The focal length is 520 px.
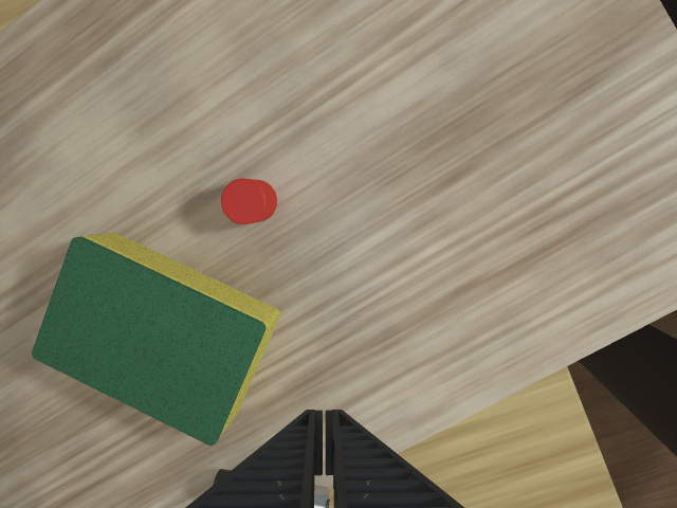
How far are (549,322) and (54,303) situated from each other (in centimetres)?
26.0

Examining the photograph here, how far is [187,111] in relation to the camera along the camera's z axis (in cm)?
29.0

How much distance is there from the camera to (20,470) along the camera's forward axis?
33.0 centimetres

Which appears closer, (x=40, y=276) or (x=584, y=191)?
(x=584, y=191)

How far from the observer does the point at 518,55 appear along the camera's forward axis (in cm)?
26.5

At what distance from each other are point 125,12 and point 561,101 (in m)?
0.238

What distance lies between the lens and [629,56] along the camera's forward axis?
25.8 cm

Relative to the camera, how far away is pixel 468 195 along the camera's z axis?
0.905ft

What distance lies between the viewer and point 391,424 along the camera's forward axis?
296 mm

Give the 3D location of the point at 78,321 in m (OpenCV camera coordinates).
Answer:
(-0.135, 0.035, 0.272)

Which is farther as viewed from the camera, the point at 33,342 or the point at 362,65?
the point at 33,342

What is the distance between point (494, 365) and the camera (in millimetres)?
284

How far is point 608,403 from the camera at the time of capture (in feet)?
2.977

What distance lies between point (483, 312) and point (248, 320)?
125mm

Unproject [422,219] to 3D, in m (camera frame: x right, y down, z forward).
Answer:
(0.045, -0.018, 0.280)

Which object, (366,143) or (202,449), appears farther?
(202,449)

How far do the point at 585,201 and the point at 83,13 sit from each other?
29.0cm
